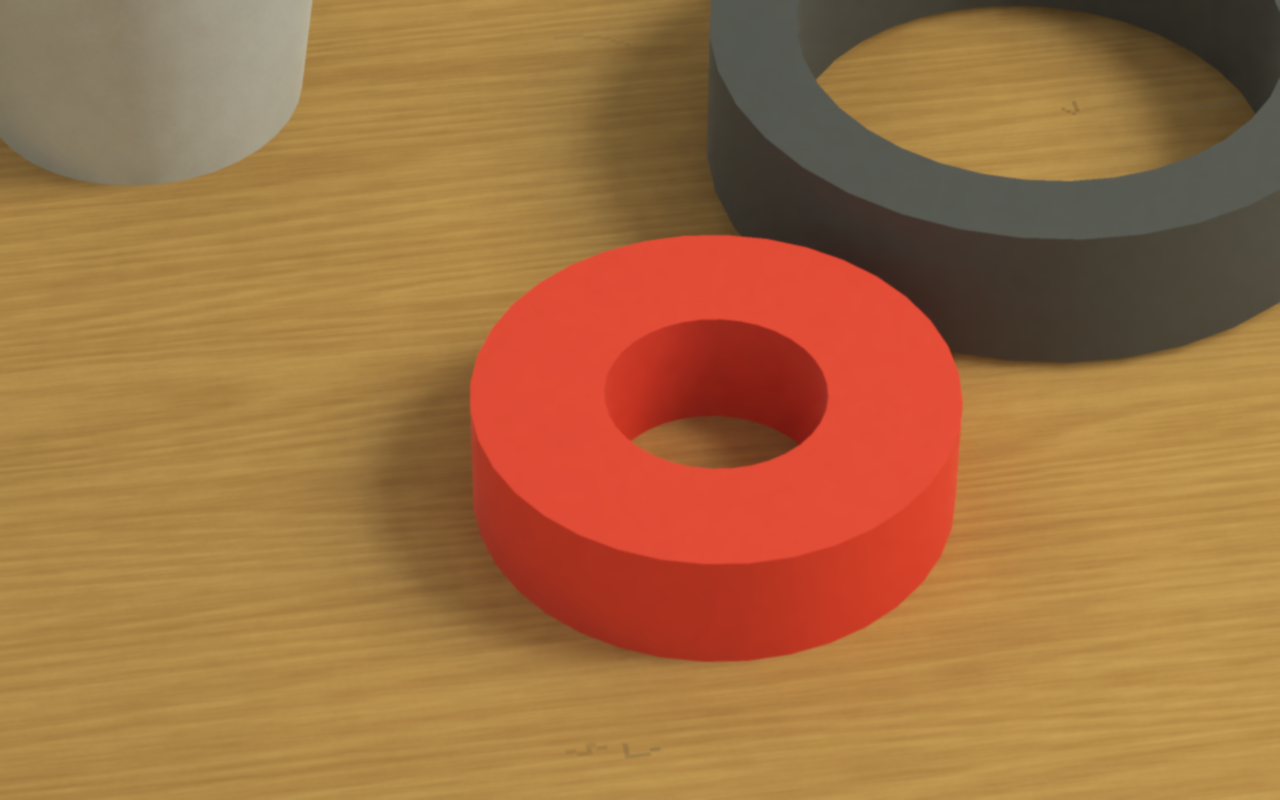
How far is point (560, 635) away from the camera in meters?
0.59

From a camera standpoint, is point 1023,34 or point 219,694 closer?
point 219,694

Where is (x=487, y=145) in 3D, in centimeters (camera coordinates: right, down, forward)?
(-2.4, -4.1, 67.0)

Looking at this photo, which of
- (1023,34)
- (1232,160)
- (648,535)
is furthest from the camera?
(1023,34)

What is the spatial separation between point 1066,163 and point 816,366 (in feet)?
0.27

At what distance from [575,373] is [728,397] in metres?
0.03

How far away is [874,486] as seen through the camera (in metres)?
0.58

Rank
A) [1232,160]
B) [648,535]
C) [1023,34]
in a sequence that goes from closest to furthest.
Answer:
1. [648,535]
2. [1232,160]
3. [1023,34]

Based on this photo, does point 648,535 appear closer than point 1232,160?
Yes

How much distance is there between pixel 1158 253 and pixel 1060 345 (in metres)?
0.02

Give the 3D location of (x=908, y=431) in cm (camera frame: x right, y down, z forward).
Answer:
(3.8, 0.4, 59.1)

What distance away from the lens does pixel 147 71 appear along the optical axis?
643mm

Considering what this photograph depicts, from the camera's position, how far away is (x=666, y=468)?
0.59m

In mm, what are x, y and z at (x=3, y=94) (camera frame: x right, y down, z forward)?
(-100, -48, 657)

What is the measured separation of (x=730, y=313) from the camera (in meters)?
0.61

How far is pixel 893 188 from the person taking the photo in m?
0.62

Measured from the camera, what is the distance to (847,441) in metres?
0.59

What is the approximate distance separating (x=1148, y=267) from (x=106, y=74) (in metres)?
0.16

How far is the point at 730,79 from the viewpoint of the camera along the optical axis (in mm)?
642

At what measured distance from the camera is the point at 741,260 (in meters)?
0.62

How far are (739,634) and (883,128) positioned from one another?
123 millimetres

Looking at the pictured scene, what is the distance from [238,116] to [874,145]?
0.337 ft

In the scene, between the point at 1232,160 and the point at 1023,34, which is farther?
the point at 1023,34
